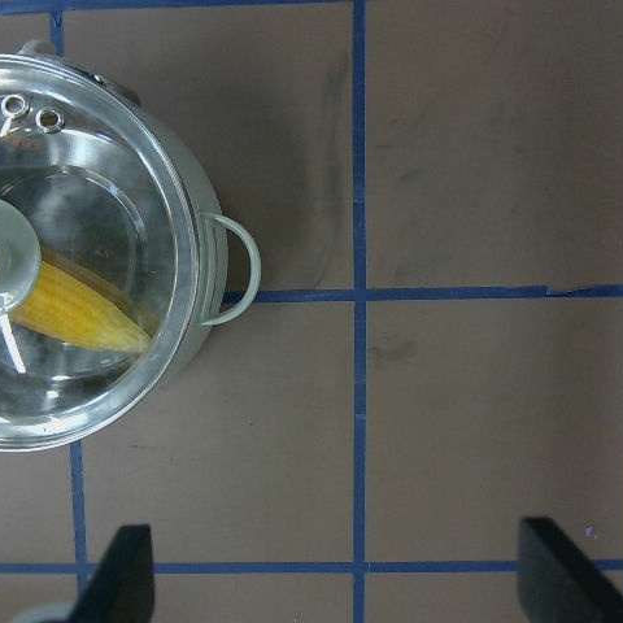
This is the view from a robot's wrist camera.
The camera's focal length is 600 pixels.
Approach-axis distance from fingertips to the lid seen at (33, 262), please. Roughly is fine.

176 mm.

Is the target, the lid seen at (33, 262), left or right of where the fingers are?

Left.

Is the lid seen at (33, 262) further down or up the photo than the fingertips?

Up.

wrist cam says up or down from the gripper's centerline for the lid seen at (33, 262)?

Up.

